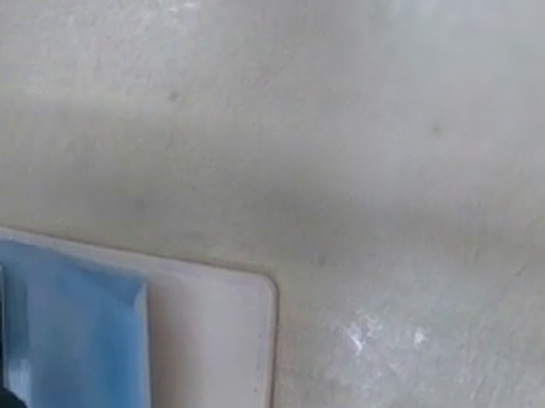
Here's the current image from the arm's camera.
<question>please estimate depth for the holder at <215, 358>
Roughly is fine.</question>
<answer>Somewhere near 233 mm.</answer>
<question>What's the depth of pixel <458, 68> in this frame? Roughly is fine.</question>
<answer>196 mm, roughly.</answer>
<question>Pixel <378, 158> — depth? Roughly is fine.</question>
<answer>It's about 207 mm away.</answer>
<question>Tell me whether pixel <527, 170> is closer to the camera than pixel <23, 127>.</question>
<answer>yes</answer>
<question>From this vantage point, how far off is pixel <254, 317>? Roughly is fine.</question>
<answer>Roughly 226 mm from the viewpoint.</answer>
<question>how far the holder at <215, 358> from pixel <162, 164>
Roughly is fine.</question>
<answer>Approximately 53 mm.</answer>
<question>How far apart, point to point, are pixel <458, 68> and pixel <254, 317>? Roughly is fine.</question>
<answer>Just about 79 mm.</answer>
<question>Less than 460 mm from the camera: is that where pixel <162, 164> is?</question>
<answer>yes</answer>
